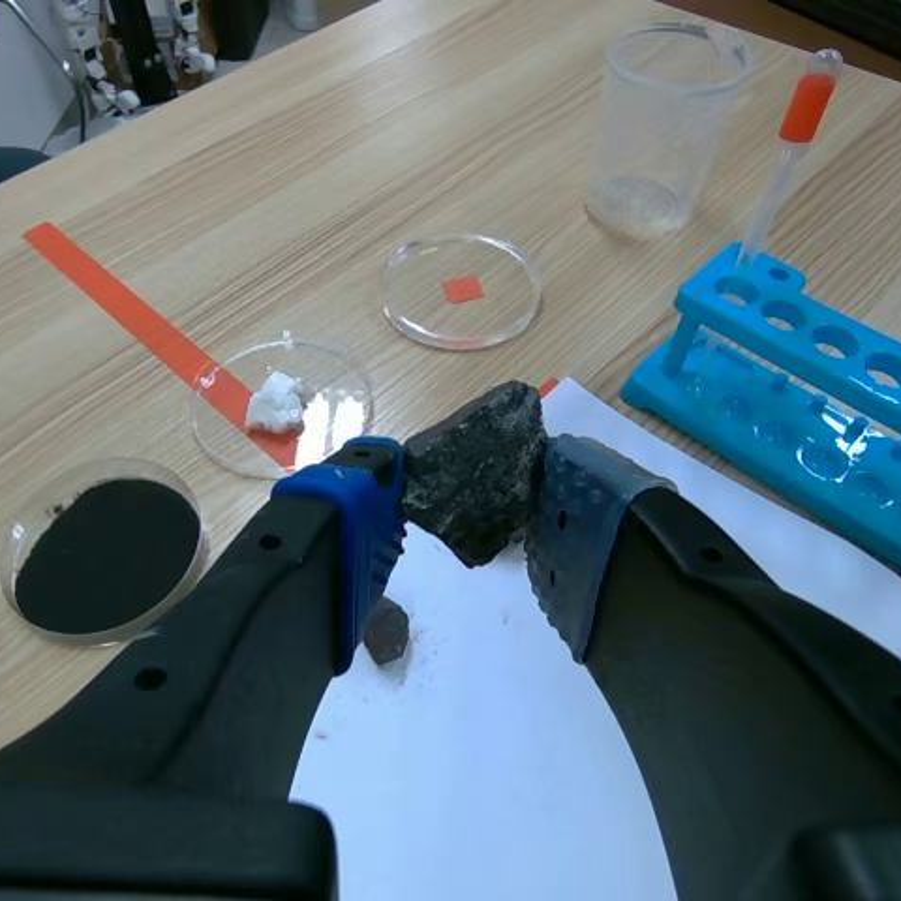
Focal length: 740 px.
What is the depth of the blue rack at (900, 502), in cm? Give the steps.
Actual size ≈ 7.5 cm
Opposite edges: (789, 494), (889, 337)
Size in the image = sqrt((889 - 789)^2 + (494 - 337)^2) = 186 px
Depth = focal length * actual size / size in the image = 740 * 7.5 / 186 = 29.8 cm
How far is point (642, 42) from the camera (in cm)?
40.0
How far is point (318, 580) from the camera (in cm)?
11.0
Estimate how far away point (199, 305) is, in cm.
41.5
